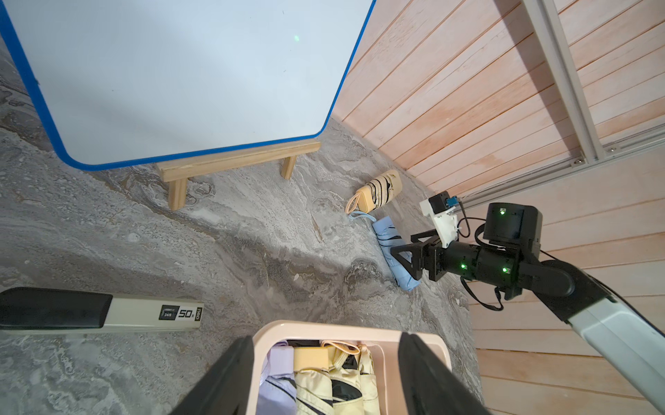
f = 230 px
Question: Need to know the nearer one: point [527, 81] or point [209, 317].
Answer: Point [209, 317].

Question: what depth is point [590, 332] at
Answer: 27.2 cm.

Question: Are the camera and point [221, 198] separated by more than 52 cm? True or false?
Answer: False.

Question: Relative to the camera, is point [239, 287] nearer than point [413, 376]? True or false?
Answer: False.

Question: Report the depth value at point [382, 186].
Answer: 51.7 cm.

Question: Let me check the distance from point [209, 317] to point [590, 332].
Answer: 45.2 cm.

